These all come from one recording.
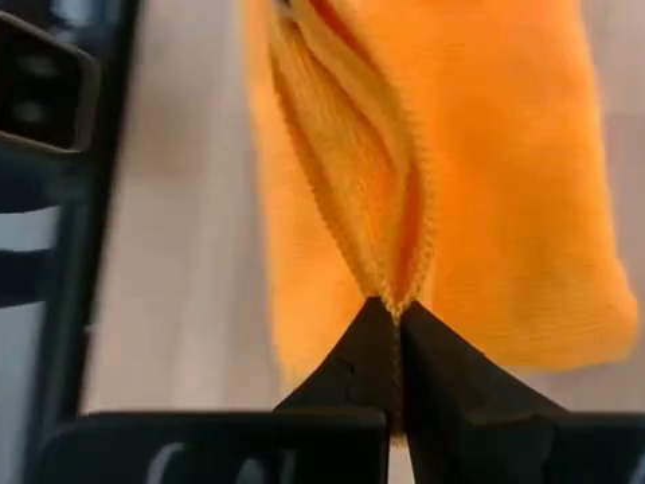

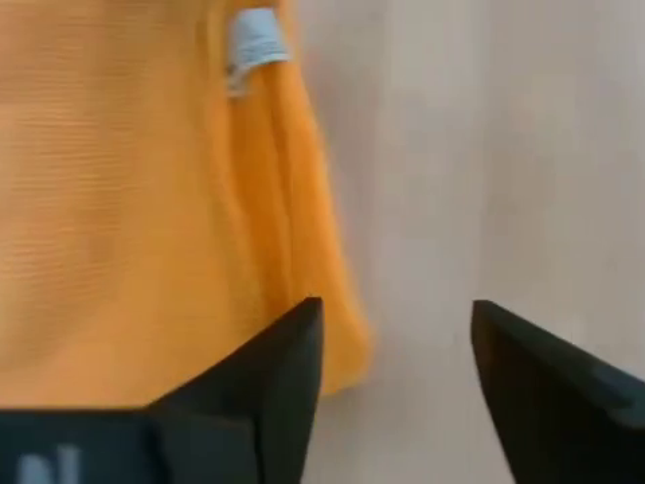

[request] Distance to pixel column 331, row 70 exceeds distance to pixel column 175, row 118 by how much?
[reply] 27 mm
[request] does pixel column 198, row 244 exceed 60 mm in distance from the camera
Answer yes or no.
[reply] yes
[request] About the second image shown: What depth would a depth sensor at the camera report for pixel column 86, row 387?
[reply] 133 mm
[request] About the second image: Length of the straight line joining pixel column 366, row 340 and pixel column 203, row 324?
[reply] 55 mm
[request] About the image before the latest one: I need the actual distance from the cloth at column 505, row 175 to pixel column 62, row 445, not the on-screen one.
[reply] 132 mm
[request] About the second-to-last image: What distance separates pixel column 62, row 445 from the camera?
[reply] 36 mm
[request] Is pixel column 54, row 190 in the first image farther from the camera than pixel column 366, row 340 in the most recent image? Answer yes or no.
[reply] yes
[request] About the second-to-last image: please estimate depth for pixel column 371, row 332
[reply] 81 mm
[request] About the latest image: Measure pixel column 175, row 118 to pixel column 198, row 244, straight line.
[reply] 42 mm
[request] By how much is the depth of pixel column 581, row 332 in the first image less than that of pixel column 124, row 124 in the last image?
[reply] 21 mm
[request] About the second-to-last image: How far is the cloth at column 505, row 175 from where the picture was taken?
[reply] 135 mm
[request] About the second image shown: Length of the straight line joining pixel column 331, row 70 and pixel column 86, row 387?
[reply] 138 mm
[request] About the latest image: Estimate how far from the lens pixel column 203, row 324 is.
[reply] 141 mm
